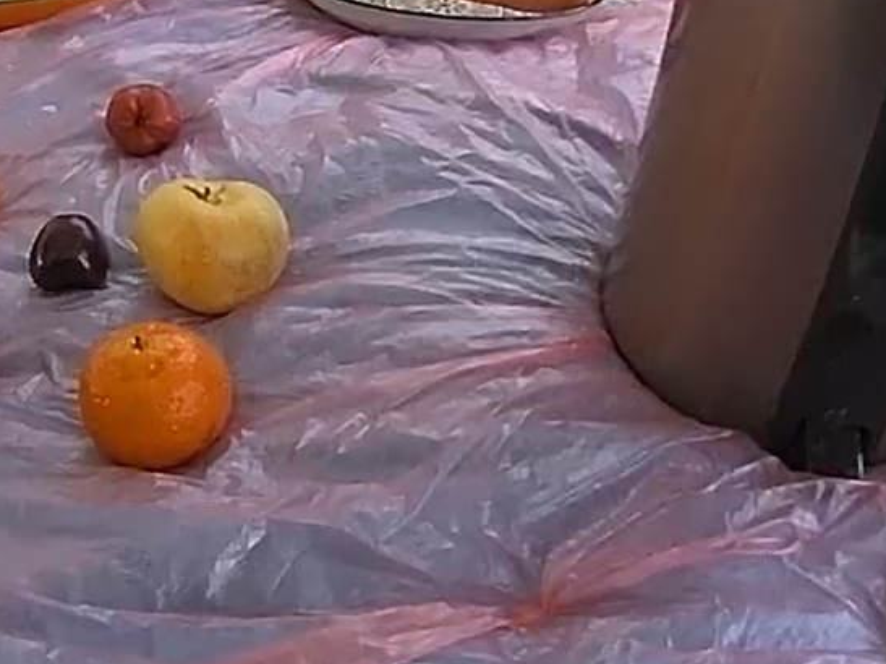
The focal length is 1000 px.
Input: If the robot collected items in top-down order as shown in the photo, which of the yellow apple or the orange at (x=153, y=392) would be collected later?
Output: the orange
Input: Turn the image a quarter turn anticlockwise: which of the yellow apple or the orange at (x=153, y=392) is then nearer the right-hand edge?
Output: the orange
